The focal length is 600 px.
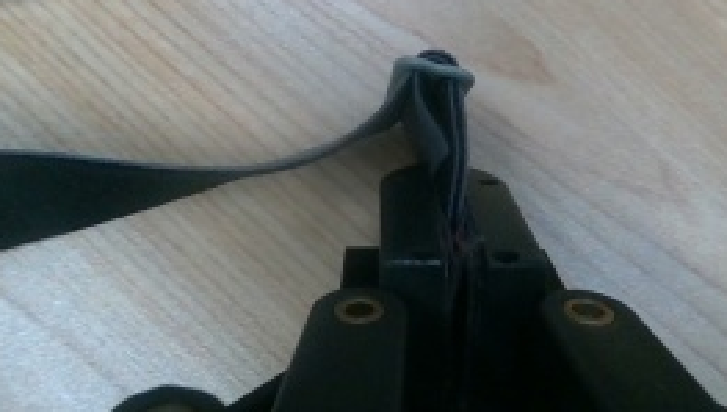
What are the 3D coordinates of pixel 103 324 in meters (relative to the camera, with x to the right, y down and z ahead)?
(-0.045, 0.021, 0.106)

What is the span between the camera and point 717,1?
0.407 feet

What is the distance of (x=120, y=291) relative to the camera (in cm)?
10.7

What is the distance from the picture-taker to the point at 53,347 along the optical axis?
10.5 centimetres

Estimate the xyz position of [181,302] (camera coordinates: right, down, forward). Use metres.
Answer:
(-0.032, 0.017, 0.107)

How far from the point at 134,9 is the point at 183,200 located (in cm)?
3.8

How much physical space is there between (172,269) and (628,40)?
0.329 ft

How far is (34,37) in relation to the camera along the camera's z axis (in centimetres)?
11.1

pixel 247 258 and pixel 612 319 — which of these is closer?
pixel 612 319

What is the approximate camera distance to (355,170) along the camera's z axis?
113 millimetres

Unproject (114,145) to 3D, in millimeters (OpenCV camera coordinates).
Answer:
(-45, -11, 110)

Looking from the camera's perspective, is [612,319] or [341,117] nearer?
[612,319]

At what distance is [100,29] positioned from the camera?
0.112m

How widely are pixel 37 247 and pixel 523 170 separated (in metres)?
0.090

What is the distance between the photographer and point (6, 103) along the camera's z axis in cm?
11.0

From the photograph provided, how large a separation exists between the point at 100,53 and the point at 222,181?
0.110 feet

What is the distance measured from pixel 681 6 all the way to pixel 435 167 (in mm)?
75

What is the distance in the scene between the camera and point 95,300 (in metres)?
0.106

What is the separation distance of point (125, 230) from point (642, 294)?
0.097 metres

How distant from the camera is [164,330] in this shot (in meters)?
0.107
